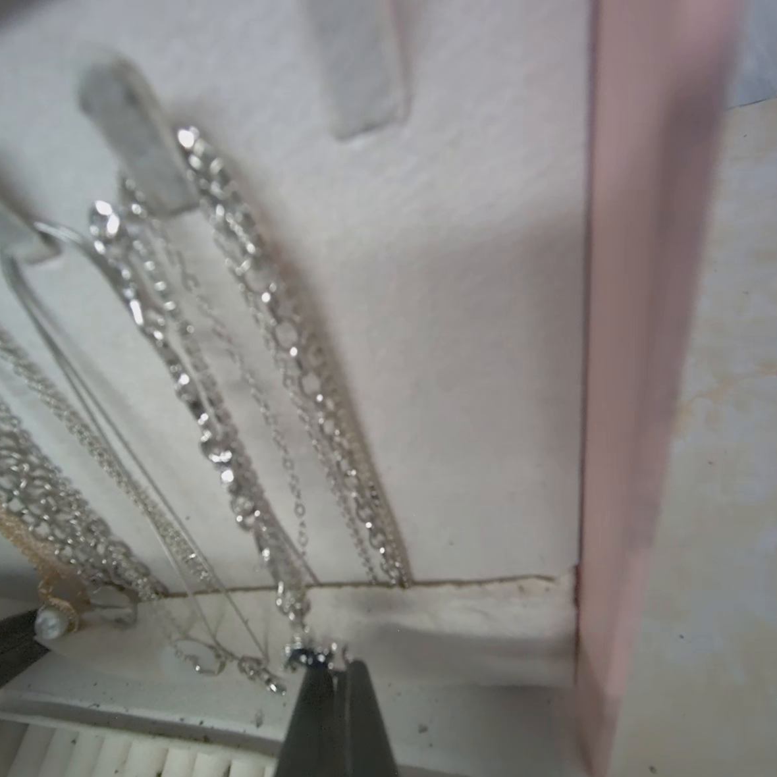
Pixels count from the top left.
The gripper needs to line up with the hook at (120, 105); what side-to-side move does that take? Answer in centimeters. Count right as positive.
Answer: -2.4
Looking at the wrist feed, should the fingers be moved up or down to point at the hook at (120, 105)?
Answer: up
